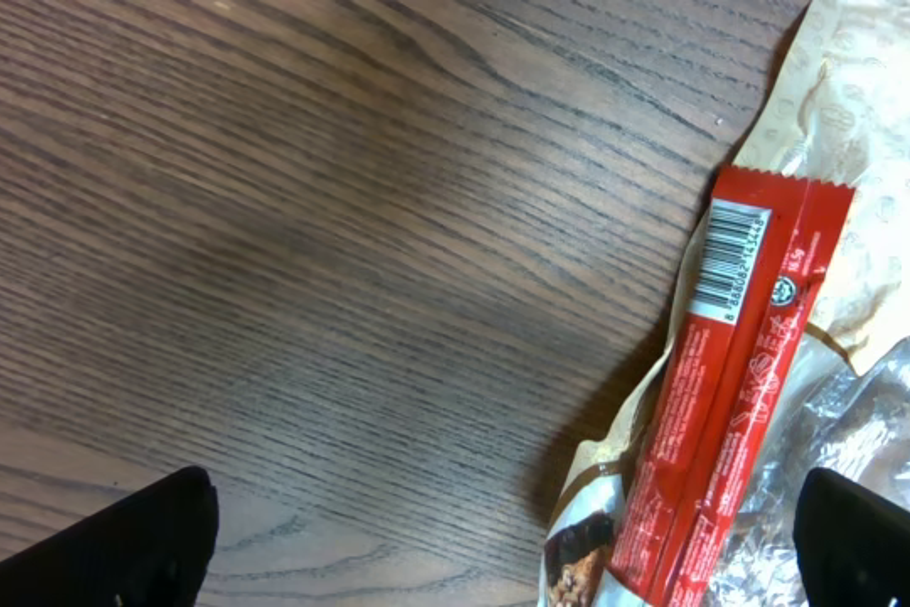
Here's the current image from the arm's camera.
1. Where does the barcode near <738, 220> sit laterally compared with the fingertips (inches)? A rough figure will do. Reply in plain English.
The side-to-side move that centers the gripper on the barcode near <738, 220> is 3 inches right.
2. Where does the red bar wrapper near <760, 277> sit laterally compared with the fingertips (inches)? A rough figure will do. Reply in plain English.
The side-to-side move that centers the gripper on the red bar wrapper near <760, 277> is 3 inches right.
3. Compute the distance along the gripper's forward axis from the finger tips to the barcode near <738, 220>. Measure in inches. A rough figure will do. Reply in plain English.
In the pointing direction, the distance still to close between the jaws and the barcode near <738, 220> is 3 inches.
4. Range to the red bar wrapper near <760, 277> (inches)? A rough figure will do. Reply in plain English.
Seen from the camera, the red bar wrapper near <760, 277> lies at a depth of 6 inches.
